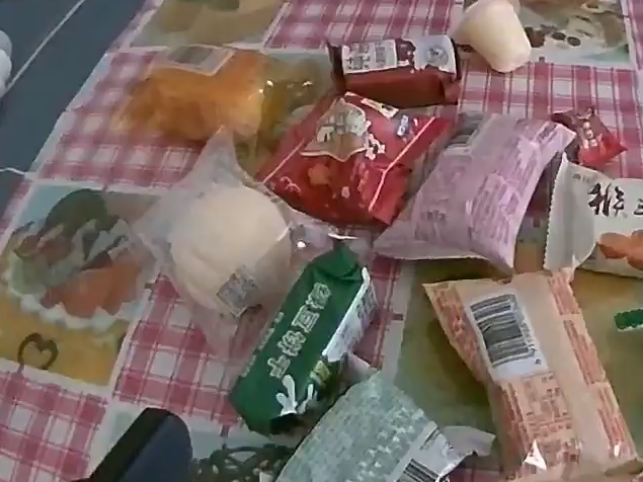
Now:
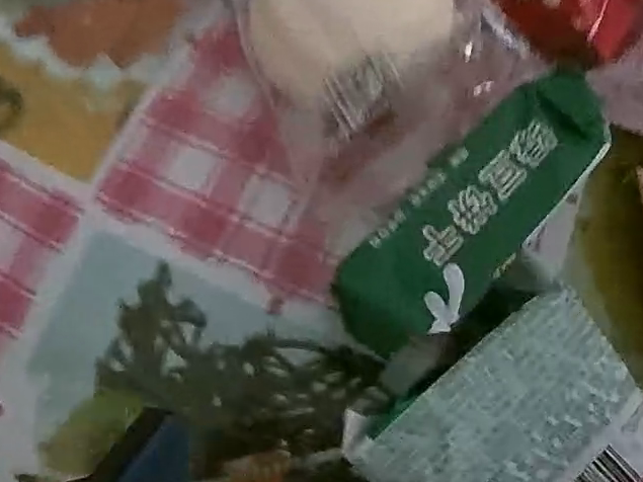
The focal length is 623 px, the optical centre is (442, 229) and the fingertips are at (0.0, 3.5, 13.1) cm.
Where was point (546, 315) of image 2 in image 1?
[360, 392]
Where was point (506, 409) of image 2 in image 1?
[343, 451]
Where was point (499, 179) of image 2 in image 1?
[303, 322]
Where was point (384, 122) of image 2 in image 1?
[257, 308]
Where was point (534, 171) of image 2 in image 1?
[322, 311]
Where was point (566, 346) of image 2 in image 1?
[374, 407]
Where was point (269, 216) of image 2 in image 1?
[213, 381]
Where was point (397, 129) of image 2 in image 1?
[265, 310]
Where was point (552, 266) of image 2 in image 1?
[377, 363]
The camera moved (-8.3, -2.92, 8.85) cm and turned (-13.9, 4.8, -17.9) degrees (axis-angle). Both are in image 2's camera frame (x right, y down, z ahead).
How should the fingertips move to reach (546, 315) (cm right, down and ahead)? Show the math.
Match in image 1: (360, 392)
Lens distortion: small
With the camera's turn undone = (360, 392) rotated by (13.9, -4.8, 17.9) degrees = (287, 201)
Shift in x = 287 - 546 = -259 px
Pixels from centre = 287 - 442 = -155 px
Depth = (focal length * move right - pixels from centre * move ahead) / shift = (623 * (-8.3) - (-155) * 8.85) / (-259) = (-5170.9 - (-1371.75)) / (-259) = -3799.15 / (-259) = 14.7 cm
Right of the camera = (x - centre x) * depth / focal length = (546 - 442) * 14.7 / 623 = 2.5 cm
Down from the camera = (y - centre y) * depth / focal length = (315 - 229) * 14.7 / 623 = 2.0 cm
Offset = (right, down, depth) - fingertips = (2.5, 2.0, 14.7) - (0.0, 3.5, 13.1) = (2.5, -1.5, 1.6) cm
Between the fingers? no
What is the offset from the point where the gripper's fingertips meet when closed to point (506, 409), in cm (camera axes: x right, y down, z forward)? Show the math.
Match in image 1: (343, 451)
Lens distortion: noticeable, but triangulation still works here
With the camera's turn undone = (343, 451) rotated by (13.9, -4.8, 17.9) degrees = (256, 249)
Shift in x = 256 - 506 = -250 px
Pixels from centre = 256 - 442 = -186 px
Depth = (focal length * move right - pixels from centre * move ahead) / shift = (623 * (-8.3) - (-186) * 8.85) / (-250) = (-5170.9 - (-1646.1)) / (-250) = -3524.8 / (-250) = 14.1 cm
Right of the camera = (x - centre x) * depth / focal length = (506 - 442) * 14.1 / 623 = 1.4 cm
Down from the camera = (y - centre y) * depth / focal length = (409 - 229) * 14.1 / 623 = 4.1 cm
Offset = (right, down, depth) - fingertips = (1.4, 4.1, 14.1) - (0.0, 3.5, 13.1) = (1.4, 0.6, 1.0) cm
Between the fingers? maybe
